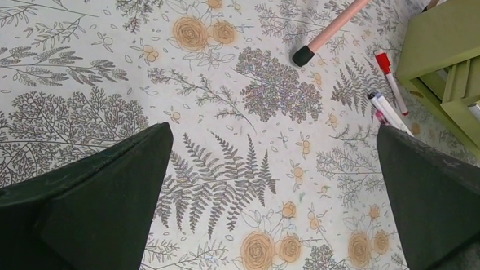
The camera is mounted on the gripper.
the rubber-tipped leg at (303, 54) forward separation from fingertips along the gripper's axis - 0.235 metres
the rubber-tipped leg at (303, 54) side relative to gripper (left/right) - right
